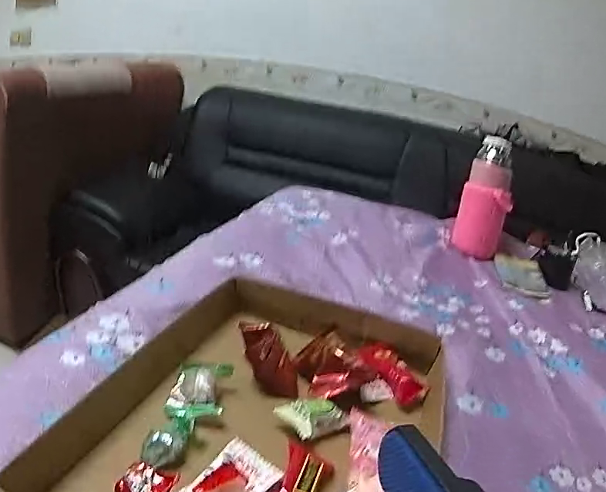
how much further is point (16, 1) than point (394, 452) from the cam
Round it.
By about 188 cm.
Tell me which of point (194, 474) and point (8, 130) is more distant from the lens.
It's point (8, 130).
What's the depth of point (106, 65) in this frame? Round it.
148 cm.
